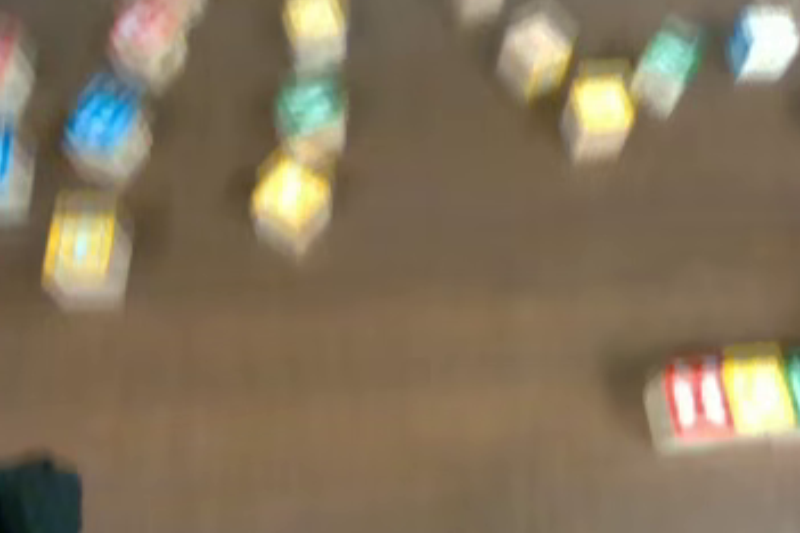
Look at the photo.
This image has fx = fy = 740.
closest between the yellow-faced cube @ (288,203) and the wooden cube @ (541,33) = the yellow-faced cube
breadth of the wooden cube @ (541,33) = 4.0 cm
